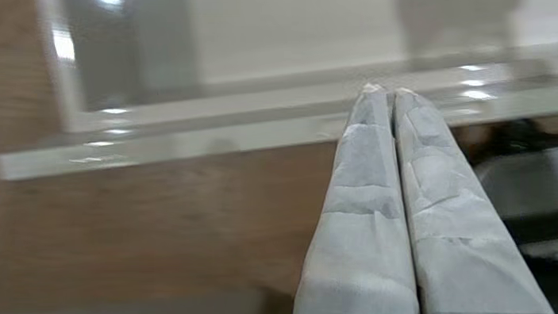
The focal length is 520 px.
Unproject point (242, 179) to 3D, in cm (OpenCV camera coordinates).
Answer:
(-6.7, 4.3, 101.0)

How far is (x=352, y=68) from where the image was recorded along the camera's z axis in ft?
1.783

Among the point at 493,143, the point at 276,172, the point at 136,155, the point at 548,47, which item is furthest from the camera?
the point at 276,172

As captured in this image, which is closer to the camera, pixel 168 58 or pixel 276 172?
pixel 168 58

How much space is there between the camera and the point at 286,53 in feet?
1.795

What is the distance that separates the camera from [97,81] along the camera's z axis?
0.458 meters

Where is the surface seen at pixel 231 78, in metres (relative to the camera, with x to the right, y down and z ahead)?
(-0.049, -0.083, 0.557)

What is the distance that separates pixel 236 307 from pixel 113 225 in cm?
29.4

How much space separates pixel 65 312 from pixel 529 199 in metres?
0.886

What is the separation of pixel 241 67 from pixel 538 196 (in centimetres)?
45.8

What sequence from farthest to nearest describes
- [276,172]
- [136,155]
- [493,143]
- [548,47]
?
1. [276,172]
2. [493,143]
3. [548,47]
4. [136,155]

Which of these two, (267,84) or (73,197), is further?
(73,197)

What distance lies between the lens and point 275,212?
1014 mm

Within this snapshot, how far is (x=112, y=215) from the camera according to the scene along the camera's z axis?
1055 millimetres

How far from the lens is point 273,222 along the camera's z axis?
1.015 m

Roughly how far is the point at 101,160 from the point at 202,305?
69.0cm

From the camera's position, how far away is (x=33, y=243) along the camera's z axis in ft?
3.563

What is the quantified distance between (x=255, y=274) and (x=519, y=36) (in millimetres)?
697

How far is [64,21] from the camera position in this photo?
1.358 feet

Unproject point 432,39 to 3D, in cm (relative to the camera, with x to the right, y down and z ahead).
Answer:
(16.3, -12.6, 53.2)

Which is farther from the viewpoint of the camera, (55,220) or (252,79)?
(55,220)

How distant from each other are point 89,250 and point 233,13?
0.704m

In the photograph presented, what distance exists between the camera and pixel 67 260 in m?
1.084
